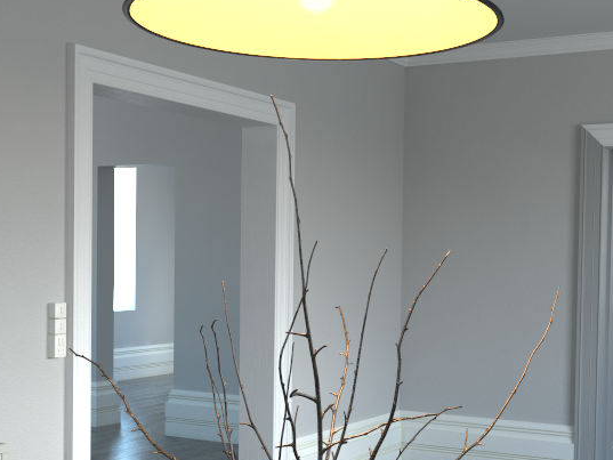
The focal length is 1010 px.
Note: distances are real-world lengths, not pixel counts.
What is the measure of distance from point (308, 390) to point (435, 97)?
2.18 metres

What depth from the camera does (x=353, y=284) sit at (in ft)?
20.3

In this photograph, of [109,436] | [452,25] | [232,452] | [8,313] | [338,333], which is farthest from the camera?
[109,436]

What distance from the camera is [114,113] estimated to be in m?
8.13

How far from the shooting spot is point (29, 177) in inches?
157

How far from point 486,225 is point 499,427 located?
4.25 ft

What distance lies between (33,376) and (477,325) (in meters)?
3.28

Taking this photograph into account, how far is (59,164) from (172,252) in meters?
7.98

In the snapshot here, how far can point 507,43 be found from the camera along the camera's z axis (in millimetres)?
6359

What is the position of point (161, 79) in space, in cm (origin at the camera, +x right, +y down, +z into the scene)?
(-65, -67, 464)

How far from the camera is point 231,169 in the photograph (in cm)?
752

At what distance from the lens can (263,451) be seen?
5438 millimetres

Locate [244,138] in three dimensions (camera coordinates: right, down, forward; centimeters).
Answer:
(-33, -49, 557)

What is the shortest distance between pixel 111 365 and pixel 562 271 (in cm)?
391

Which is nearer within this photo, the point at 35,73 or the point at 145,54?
the point at 35,73

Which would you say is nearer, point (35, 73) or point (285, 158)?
point (35, 73)

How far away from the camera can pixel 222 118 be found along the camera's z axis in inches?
206

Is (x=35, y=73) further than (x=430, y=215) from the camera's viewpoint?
No

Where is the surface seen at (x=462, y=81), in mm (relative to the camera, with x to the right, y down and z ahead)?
(1014, -958, 6581)

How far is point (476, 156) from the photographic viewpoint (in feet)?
21.4

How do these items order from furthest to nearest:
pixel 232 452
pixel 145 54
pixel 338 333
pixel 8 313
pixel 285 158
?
1. pixel 338 333
2. pixel 285 158
3. pixel 145 54
4. pixel 8 313
5. pixel 232 452

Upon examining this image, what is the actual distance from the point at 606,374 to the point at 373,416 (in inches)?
58.6

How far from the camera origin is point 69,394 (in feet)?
13.5
